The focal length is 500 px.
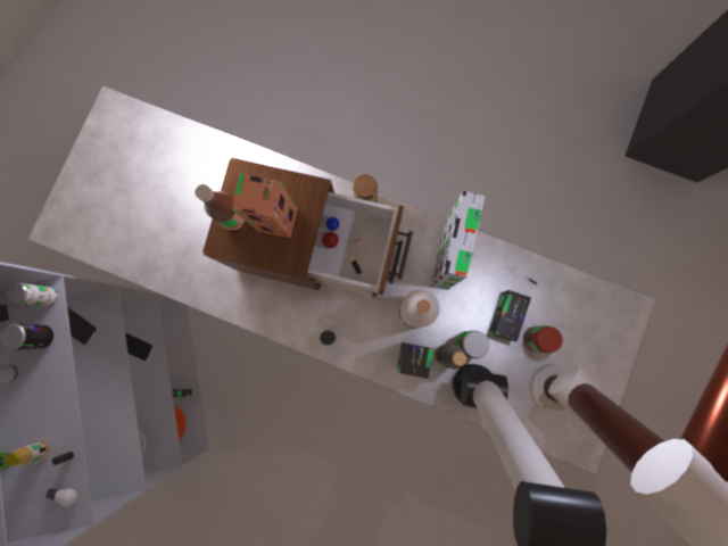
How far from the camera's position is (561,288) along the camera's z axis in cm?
139.3

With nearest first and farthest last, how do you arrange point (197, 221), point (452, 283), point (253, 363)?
1. point (452, 283)
2. point (197, 221)
3. point (253, 363)

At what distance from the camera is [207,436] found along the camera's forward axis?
2243mm

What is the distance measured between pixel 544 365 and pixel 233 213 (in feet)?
2.973

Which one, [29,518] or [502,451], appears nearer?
[502,451]

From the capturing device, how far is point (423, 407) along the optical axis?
7.328 ft

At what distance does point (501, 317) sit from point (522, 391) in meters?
0.220

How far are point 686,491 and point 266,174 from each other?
0.962m

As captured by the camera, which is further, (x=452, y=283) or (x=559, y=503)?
(x=452, y=283)

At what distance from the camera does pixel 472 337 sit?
1.253 metres

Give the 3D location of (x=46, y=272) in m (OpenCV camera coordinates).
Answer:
(-0.850, -0.002, 1.342)

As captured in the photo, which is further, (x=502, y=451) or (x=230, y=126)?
(x=230, y=126)

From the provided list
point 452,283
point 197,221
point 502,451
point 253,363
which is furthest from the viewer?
point 253,363

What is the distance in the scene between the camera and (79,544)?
2200 mm

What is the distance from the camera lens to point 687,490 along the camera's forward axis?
0.610 meters

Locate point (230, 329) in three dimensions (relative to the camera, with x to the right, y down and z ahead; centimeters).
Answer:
(-61.2, 25.8, 230.0)

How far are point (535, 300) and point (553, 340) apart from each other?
159 millimetres

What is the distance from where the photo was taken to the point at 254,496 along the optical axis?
2206 mm

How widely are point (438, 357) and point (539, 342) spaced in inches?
10.07

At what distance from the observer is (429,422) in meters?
2.225

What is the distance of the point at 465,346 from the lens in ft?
4.104

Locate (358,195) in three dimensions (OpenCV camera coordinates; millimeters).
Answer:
(-13, -200, 1288)

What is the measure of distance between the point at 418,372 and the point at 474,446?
1.208 m
